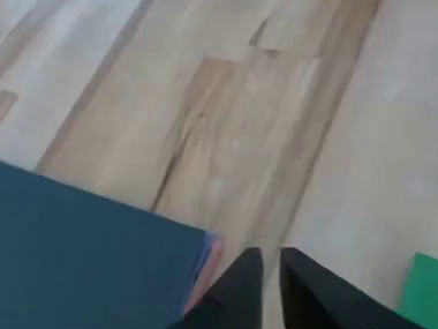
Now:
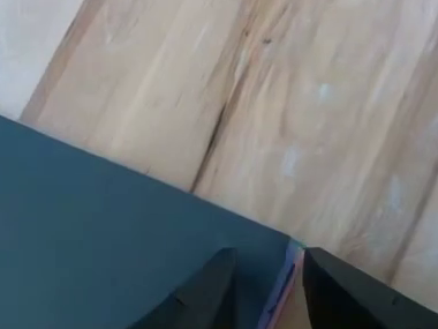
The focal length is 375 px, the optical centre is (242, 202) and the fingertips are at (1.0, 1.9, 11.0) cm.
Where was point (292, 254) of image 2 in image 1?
[209, 242]
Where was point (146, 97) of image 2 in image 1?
[123, 151]
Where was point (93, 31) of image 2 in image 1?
[89, 111]
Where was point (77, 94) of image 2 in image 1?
[77, 151]
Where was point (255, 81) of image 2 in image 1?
[194, 140]
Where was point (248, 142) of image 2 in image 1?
[189, 177]
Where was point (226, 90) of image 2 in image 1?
[175, 146]
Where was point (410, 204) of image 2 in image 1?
[289, 209]
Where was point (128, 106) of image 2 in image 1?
[111, 157]
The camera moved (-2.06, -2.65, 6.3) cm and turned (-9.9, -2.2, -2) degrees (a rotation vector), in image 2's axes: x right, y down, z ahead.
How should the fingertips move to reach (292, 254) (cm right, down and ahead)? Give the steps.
Match in image 1: (209, 242)
Lens distortion: small
With the camera's turn undone = (209, 242) rotated by (9.9, 2.2, 2) degrees = (223, 176)
Shift in y = 176 − 254 = -78 px
Pixels from centre = 176 − 202 = -26 px
Depth = (focal length × move down − pixels from centre × move ahead) ÷ shift = (375 × (-2.65) − (-26) × 6.3) ÷ (-78) = (-993.75 − (-163.8)) ÷ (-78) = -829.95 ÷ (-78) = 10.6 cm
Right of the camera = (x − centre x) × depth ÷ focal length = (292 − 242) × 10.6 ÷ 375 = 1.4 cm
Down from the camera = (y − centre y) × depth ÷ focal length = (254 − 202) × 10.6 ÷ 375 = 1.5 cm
Offset = (right, down, depth) − fingertips = (1.4, 1.5, 10.6) − (1.0, 1.9, 11.0) = (0.4, -0.4, -0.4) cm
Between the fingers? yes
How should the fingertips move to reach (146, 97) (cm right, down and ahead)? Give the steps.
Match in image 1: (123, 151)
Lens distortion: small
With the camera's turn undone = (123, 151) rotated by (9.9, 2.2, 2) degrees = (137, 80)
Shift in y = 80 − 97 = -17 px
Pixels from centre = 80 − 202 = -122 px
Depth = (focal length × move down − pixels from centre × move ahead) ÷ shift = (375 × (-2.65) − (-122) × 6.3) ÷ (-17) = (-993.75 − (-768.6)) ÷ (-17) = -225.15 ÷ (-17) = 13.2 cm
Right of the camera = (x − centre x) × depth ÷ focal length = (146 − 242) × 13.2 ÷ 375 = -3.4 cm
Down from the camera = (y − centre y) × depth ÷ focal length = (97 − 202) × 13.2 ÷ 375 = -3.7 cm
Offset = (right, down, depth) − fingertips = (-3.4, -3.7, 13.2) − (1.0, 1.9, 11.0) = (-4.4, -5.6, 2.2) cm
Between the fingers? no
